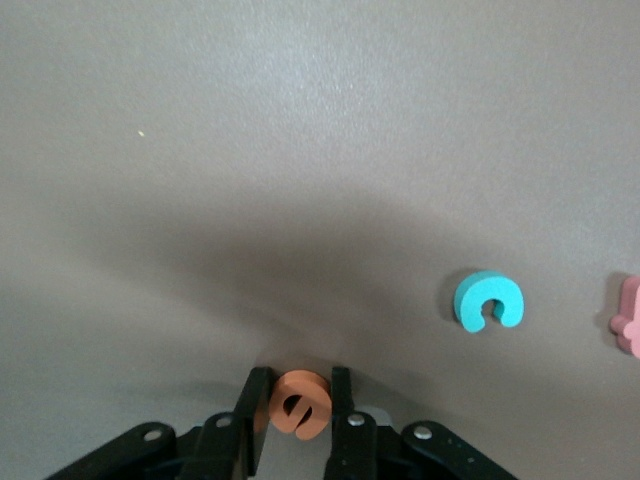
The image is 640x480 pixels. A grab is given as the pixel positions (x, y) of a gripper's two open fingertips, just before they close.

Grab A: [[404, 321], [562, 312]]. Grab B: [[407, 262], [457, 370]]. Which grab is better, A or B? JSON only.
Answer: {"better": "A", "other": "misses"}

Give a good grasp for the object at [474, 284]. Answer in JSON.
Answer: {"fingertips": [[441, 345], [524, 253]]}

